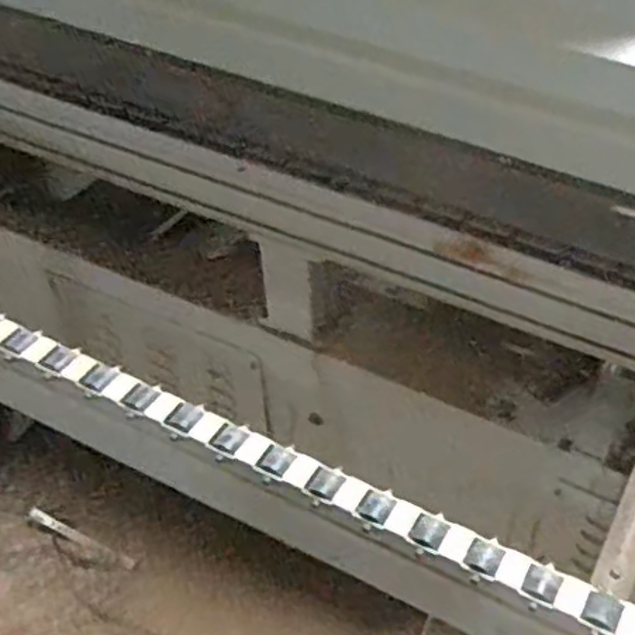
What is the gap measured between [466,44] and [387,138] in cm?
15.7

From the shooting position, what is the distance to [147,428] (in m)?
0.798

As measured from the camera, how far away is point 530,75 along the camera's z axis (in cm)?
81.1

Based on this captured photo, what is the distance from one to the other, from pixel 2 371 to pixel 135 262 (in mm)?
676

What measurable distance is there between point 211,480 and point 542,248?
1.470 feet

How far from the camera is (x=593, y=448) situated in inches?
44.43

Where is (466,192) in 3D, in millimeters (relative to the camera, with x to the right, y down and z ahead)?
(175, -146, 939)

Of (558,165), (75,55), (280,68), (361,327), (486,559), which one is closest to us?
(486,559)

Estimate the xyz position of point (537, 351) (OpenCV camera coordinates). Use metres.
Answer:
(0.325, 0.050, 1.179)

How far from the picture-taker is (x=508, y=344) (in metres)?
1.195

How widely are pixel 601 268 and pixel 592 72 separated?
9.41 inches

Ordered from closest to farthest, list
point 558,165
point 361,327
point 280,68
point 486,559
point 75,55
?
point 486,559 < point 558,165 < point 280,68 < point 75,55 < point 361,327

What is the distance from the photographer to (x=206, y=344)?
143.1cm

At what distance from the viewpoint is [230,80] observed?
1.037m

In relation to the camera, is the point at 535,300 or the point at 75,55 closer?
the point at 535,300

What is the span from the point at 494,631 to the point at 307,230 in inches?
24.22

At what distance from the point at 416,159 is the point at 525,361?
391 mm

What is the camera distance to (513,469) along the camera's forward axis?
1185 millimetres

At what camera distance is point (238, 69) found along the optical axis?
3.322 feet

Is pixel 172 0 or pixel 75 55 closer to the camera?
pixel 172 0

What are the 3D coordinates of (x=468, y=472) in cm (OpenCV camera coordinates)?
(22.9, 23.4, 122.0)

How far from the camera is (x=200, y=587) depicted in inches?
65.44

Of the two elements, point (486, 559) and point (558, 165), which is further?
point (558, 165)
